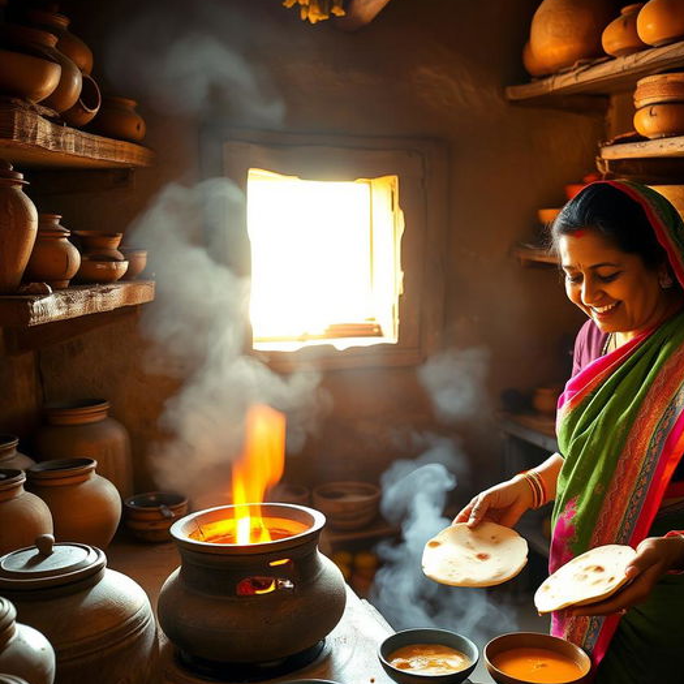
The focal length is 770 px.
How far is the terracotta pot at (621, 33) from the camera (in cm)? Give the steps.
Edges: (626, 6), (625, 56)
Real span ≈ 24.4 cm
Span in pixels = √((626 − 625)² + (56 − 6)²) = 50 px
Distance from the camera = focal length × real span / span in pixels = 770 × 24.4 / 50 = 375.8 cm
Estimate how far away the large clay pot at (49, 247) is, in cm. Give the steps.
Edges: (60, 215), (43, 283)
Real span ≈ 22.2 cm
Span in pixels = √((60 − 43)² + (283 − 215)²) = 70 px
Distance from the camera = focal length × real span / span in pixels = 770 × 22.2 / 70 = 244.2 cm
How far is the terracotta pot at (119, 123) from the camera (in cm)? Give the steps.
Edges: (91, 124), (146, 124)
Real span ≈ 23.3 cm
Span in pixels = 146 − 91 = 55 px
Distance from the camera = focal length × real span / span in pixels = 770 × 23.3 / 55 = 326.2 cm
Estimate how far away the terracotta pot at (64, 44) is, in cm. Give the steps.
Edges: (31, 10), (92, 72)
Real span ≈ 32.2 cm
Span in pixels = √((92 − 31)² + (72 − 10)²) = 87 px
Distance from the camera = focal length × real span / span in pixels = 770 × 32.2 / 87 = 285.0 cm
